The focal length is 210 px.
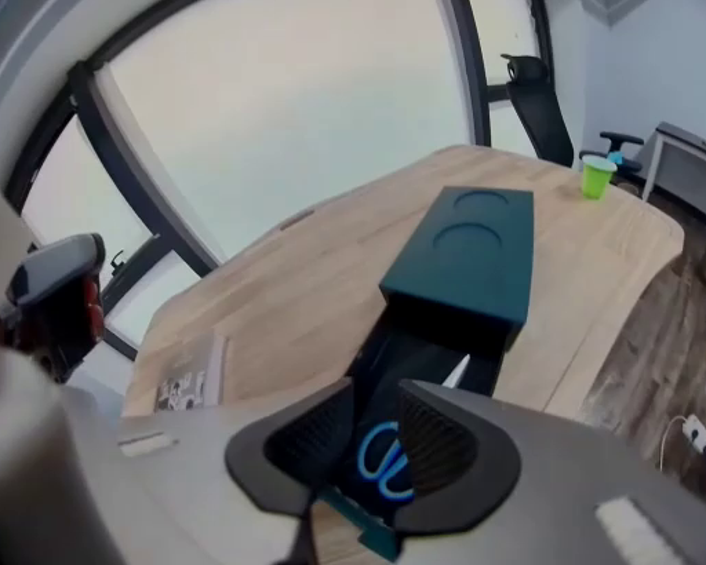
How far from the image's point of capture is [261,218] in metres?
0.962

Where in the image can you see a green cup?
(599, 177)

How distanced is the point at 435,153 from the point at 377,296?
66.2 cm

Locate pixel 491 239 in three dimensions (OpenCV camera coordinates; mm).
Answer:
(166, -53, 215)

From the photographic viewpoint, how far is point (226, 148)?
0.728 m

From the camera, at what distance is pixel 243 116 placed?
2.211 feet

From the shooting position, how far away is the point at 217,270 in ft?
2.031

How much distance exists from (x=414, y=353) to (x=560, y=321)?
0.600 ft

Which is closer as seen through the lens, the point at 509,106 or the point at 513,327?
the point at 513,327

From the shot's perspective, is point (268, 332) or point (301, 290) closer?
point (268, 332)

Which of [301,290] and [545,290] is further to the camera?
[301,290]

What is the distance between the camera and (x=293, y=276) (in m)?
0.435

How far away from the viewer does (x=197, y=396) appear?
271 mm

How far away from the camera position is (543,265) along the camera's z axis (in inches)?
8.94

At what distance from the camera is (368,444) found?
0.580 feet

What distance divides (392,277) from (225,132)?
95.4cm

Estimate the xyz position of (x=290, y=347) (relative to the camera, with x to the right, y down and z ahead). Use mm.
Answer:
(-97, 100, 308)

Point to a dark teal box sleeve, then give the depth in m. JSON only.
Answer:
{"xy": [469, 258], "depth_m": 0.211}

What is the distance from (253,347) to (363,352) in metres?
0.220
